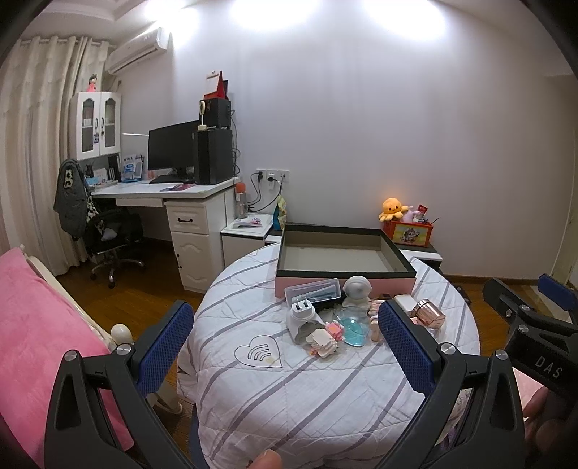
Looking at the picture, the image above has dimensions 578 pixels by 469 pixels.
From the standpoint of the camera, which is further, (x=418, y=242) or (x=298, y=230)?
(x=418, y=242)

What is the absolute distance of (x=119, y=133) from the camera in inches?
66.65

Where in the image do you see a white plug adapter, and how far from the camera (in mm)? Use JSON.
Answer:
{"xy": [306, 317], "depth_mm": 309}

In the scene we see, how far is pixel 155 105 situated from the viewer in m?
1.53

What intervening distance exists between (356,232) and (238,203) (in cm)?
113.6

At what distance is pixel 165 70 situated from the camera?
137.6 cm

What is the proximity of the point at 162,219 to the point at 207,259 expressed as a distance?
1.01 m

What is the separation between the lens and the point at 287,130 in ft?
4.72

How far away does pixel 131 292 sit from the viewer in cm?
138.1

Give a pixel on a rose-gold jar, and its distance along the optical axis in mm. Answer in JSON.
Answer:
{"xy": [427, 312], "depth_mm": 304}

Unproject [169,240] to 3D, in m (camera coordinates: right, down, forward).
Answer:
(-1.149, 0.030, 2.036)

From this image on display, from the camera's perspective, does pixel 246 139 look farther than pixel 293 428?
Yes

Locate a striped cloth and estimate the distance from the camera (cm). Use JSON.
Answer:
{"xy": [289, 389], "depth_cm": 23.0}

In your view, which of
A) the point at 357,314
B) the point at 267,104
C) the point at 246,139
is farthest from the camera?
the point at 246,139

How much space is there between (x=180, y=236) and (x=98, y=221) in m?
0.77

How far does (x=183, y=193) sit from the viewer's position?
3.864 feet

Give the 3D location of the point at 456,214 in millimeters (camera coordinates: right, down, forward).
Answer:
(1371, -186, 1372)

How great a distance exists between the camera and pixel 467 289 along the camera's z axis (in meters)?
1.43

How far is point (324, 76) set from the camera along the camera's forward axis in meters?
1.23

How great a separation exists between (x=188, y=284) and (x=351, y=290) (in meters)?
1.38
